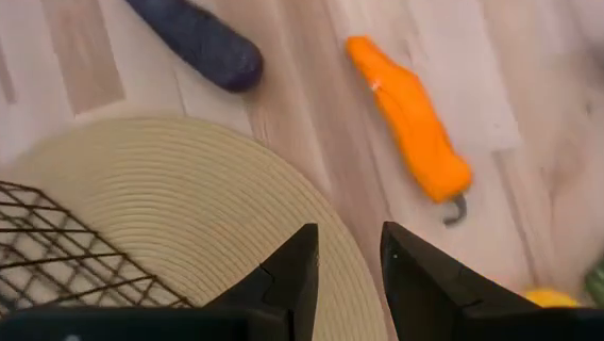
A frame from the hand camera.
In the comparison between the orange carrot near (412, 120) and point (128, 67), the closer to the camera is the orange carrot near (412, 120).
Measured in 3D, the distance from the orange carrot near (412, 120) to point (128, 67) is 21.7 cm.
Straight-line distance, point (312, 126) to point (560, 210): 17.8 cm.
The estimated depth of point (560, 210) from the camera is 21.8 cm.
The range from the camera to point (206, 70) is 22.6 cm.
